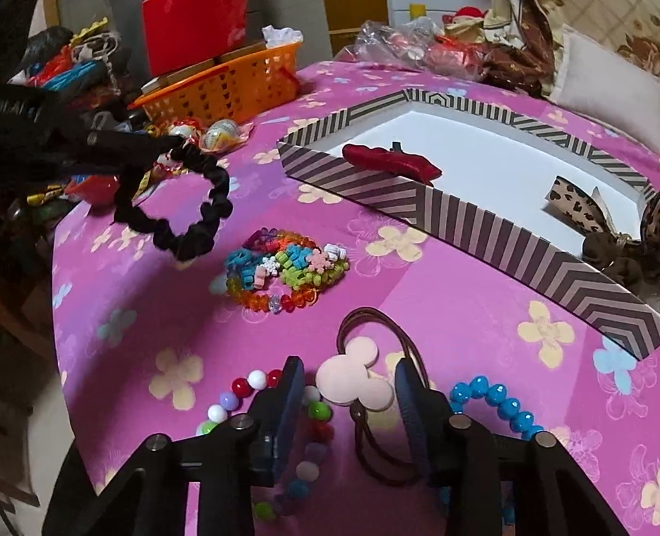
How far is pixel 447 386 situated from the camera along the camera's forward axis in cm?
11.7

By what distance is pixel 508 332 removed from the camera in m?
0.128

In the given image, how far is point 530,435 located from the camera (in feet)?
0.282

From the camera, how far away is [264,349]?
0.146 meters

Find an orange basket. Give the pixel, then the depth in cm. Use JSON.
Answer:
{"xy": [227, 88], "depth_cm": 38.9}

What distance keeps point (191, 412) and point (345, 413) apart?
0.261 ft

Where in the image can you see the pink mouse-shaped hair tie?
[355,377]

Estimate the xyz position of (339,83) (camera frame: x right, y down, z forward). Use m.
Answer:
(0.016, -0.396, 0.535)

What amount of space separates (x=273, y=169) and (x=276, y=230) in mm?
119

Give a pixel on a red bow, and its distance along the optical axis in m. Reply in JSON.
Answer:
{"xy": [391, 160], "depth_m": 0.163}

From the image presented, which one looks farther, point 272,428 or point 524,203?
point 524,203

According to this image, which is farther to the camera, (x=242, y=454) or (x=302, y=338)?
(x=302, y=338)

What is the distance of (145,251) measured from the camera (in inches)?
9.18

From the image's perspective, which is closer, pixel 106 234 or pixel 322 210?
pixel 322 210

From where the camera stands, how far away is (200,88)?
350 mm

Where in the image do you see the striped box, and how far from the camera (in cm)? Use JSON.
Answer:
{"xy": [483, 240], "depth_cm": 15.0}

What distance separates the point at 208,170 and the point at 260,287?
7.5 centimetres

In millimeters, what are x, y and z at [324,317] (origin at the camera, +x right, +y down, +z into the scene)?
(-3, 26, 154)

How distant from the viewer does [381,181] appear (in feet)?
0.599

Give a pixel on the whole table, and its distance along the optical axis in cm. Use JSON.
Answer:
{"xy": [483, 335], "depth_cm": 13.0}

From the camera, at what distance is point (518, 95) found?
461 millimetres

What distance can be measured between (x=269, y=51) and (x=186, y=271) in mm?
415

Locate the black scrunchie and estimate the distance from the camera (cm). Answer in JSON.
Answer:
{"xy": [175, 207], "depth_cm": 27.7}
